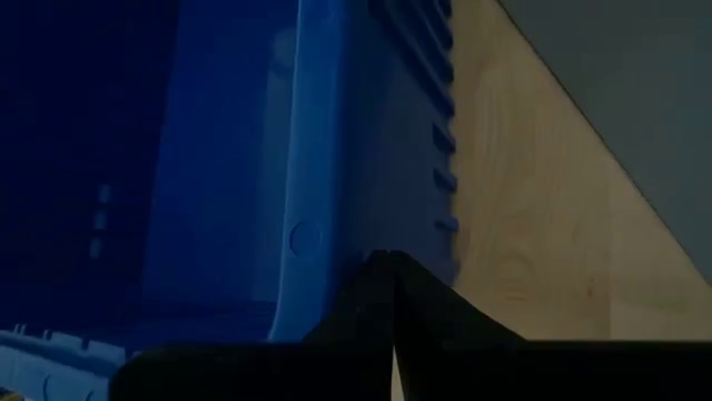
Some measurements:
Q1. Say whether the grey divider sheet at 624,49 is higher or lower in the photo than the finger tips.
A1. In the photo, the grey divider sheet at 624,49 appears higher than the finger tips.

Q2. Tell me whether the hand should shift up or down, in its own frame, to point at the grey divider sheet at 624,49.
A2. It's up.

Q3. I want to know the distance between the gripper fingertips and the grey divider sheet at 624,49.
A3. It measures 235mm.

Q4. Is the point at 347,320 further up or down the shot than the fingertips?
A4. The point at 347,320 is further down in the shot.

